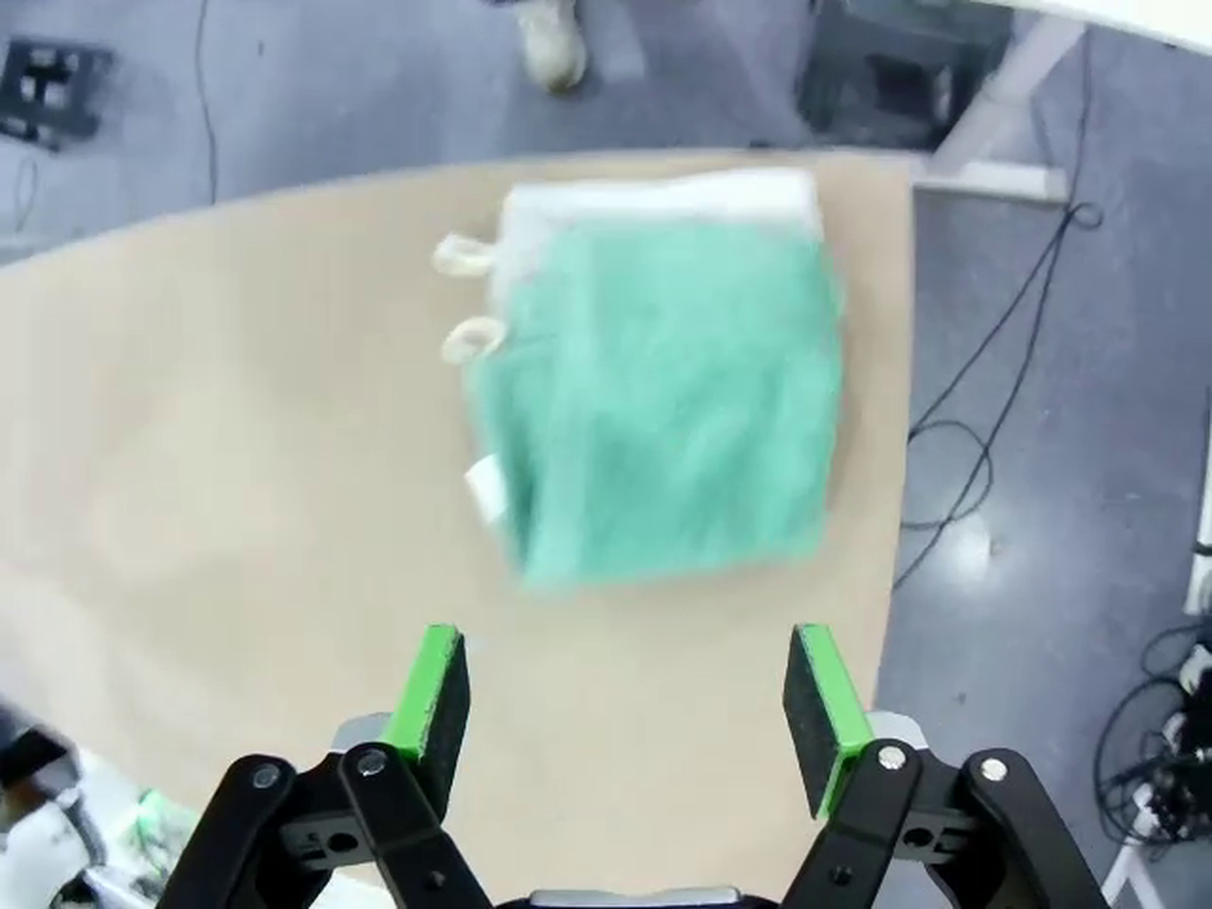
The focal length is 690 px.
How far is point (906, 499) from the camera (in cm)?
119.9
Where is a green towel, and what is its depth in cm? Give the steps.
Location: (654, 406)
Edge pixels: (473, 407), (840, 395)
Size in pixels = sqrt((840 - 473)^2 + (407 - 395)^2) = 367 px
Real size ≈ 18.3 cm
Depth = focal length * real size / size in pixels = 690 * 18.3 / 367 = 34.4 cm
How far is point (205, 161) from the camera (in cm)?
144.9
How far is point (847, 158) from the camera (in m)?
0.346
